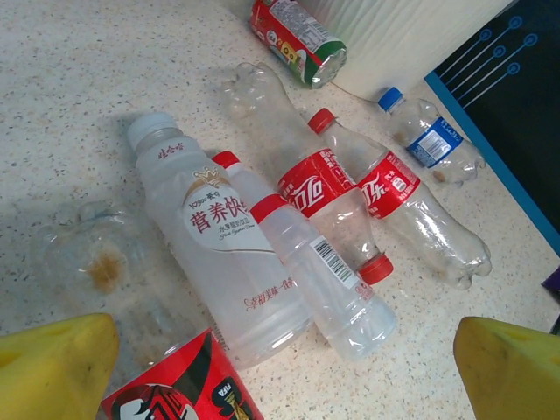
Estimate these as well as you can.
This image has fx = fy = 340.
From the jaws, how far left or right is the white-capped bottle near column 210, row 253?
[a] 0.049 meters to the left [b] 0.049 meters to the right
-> [a] 0.049 meters to the left
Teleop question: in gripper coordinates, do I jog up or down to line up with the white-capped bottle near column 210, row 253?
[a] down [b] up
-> [a] down
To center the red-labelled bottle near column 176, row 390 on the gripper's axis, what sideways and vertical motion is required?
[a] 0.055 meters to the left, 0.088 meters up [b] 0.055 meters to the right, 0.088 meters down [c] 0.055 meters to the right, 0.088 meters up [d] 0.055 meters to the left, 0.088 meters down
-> [d] 0.055 meters to the left, 0.088 meters down
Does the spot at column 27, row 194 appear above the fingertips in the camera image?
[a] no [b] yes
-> [b] yes
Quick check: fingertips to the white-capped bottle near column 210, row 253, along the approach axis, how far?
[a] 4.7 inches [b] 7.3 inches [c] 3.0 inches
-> [a] 4.7 inches
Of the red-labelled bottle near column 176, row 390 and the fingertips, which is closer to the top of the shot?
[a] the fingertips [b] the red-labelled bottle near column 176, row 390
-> [a] the fingertips
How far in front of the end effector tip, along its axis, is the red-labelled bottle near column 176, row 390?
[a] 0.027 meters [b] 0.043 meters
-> [b] 0.043 meters
